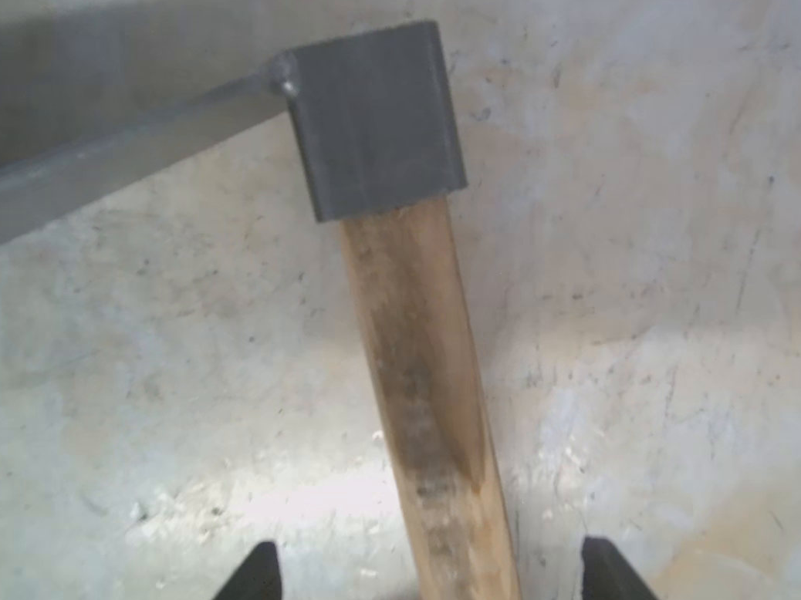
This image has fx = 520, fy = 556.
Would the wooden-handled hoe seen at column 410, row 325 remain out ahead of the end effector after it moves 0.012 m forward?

Yes

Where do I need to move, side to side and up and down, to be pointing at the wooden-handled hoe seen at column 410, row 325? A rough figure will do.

0.01 m left, 0.03 m up

